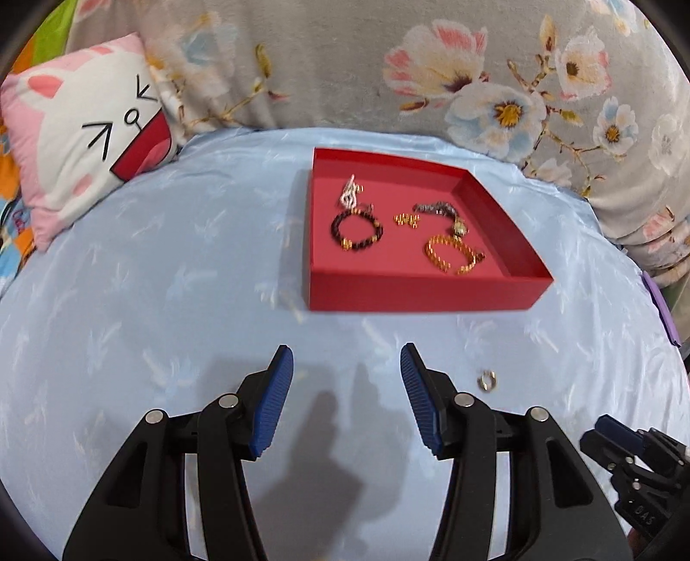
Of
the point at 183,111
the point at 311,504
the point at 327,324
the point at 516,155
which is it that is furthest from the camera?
the point at 516,155

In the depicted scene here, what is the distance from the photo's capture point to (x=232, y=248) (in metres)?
0.248

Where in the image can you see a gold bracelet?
(449, 257)

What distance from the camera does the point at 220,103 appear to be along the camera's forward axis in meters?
0.401

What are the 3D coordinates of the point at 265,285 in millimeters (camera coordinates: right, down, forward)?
(-68, 4, 222)

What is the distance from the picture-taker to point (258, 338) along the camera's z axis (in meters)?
0.187

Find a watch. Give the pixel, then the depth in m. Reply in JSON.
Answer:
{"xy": [436, 208], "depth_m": 0.334}

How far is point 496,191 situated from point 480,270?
0.741ft

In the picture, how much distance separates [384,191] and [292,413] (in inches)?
12.24

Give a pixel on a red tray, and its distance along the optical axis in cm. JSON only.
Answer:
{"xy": [414, 293], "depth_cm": 20.0}

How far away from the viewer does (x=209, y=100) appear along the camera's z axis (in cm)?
39.2

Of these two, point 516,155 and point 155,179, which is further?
point 516,155

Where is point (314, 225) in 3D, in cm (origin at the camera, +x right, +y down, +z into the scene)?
(-3.3, -6.0, 28.5)

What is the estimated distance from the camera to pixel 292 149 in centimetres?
39.7

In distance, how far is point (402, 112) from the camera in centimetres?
42.5

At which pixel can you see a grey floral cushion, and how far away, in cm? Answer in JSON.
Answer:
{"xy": [432, 64], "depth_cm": 33.1}

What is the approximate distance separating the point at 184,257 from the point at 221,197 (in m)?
0.116

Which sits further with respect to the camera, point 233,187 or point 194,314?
point 233,187

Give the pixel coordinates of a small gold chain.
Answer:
(406, 220)

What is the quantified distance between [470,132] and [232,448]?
1.933 ft

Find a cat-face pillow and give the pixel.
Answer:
(86, 138)

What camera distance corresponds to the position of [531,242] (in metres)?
0.332

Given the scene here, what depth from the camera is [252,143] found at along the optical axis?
1.291 feet
